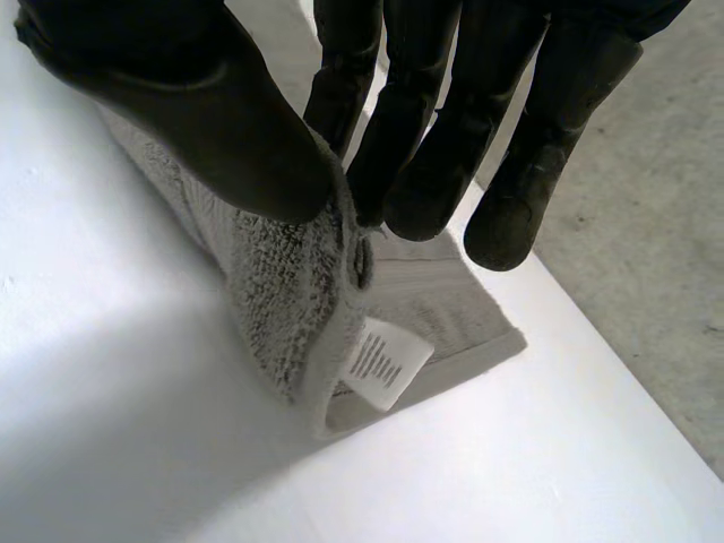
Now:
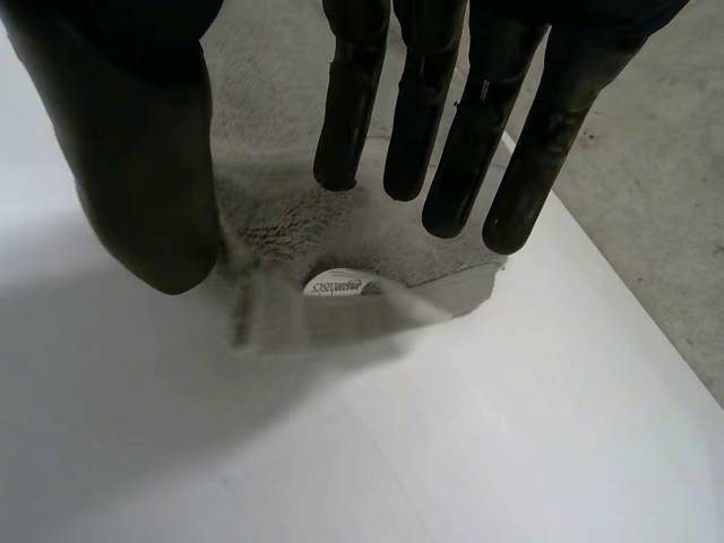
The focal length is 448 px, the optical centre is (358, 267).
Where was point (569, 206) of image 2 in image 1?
[563, 284]
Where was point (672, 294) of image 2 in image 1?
[667, 371]
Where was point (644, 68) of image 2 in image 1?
[625, 159]
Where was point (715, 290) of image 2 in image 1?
[709, 368]
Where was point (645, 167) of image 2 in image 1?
[633, 250]
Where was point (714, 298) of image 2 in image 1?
[708, 376]
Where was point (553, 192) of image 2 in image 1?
[547, 270]
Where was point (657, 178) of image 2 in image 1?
[645, 260]
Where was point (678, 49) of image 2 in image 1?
[655, 143]
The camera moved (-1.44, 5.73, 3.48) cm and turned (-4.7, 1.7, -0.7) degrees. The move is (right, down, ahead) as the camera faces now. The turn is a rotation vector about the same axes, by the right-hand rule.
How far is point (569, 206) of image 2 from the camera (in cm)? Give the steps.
Match in image 1: (563, 284)
Lens distortion: small
Corrected for the turn = (563, 284) rotated by (4.7, -1.7, 0.7) degrees = (547, 250)
Parallax in y = 250 - 206 = 44 px
Pixels from centre = 250 - 267 = -17 px
Depth = (focal length * move down - pixels from centre * move ahead) / parallax = (448 * 5.73 - (-17) * 3.48) / 44 = (2567.04 - (-59.16)) / 44 = 2626.2 / 44 = 59.7 cm
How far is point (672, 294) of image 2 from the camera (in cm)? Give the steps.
Match in image 1: (667, 371)
Lens distortion: small
Corrected for the turn = (667, 371) rotated by (4.7, -1.7, 0.7) degrees = (642, 335)
Parallax in y = 335 - 294 = 41 px
Pixels from centre = 335 - 267 = 68 px
Depth = (focal length * move down - pixels from centre * move ahead) / parallax = (448 * 5.73 - 68 * 3.48) / 41 = (2567.04 - 236.64) / 41 = 2330.4 / 41 = 56.8 cm
